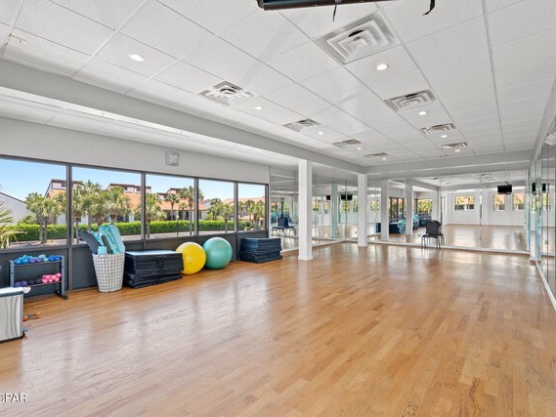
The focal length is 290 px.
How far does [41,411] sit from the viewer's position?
6.45 ft

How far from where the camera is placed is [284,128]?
598cm

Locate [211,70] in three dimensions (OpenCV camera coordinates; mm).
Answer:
(-813, -1678, 3493)

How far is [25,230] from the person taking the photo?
4841 millimetres

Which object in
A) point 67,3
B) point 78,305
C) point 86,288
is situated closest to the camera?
point 67,3

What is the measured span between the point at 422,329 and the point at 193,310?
9.65 ft

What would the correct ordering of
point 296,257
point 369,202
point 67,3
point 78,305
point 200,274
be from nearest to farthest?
point 67,3, point 78,305, point 200,274, point 296,257, point 369,202

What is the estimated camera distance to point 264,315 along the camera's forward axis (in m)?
3.83

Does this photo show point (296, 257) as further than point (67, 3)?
Yes

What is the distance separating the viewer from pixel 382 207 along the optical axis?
1297 cm

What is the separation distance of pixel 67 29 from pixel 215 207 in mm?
5534

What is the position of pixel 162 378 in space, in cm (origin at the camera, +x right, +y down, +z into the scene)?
(-97, 142, 239)

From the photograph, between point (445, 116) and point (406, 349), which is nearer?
point (406, 349)

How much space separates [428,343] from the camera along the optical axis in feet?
10.1

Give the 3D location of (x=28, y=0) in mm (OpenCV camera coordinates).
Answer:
(-2006, -1675, 2263)

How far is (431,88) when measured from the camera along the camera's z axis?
412 cm

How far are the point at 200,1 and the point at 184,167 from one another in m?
4.99

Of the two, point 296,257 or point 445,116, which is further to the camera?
point 296,257

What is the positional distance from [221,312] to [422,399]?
2.59m

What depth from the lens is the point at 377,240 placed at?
40.6 ft

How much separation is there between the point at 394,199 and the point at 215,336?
14.6 m

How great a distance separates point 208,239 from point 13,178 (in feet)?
13.0

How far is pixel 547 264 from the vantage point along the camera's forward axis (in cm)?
526
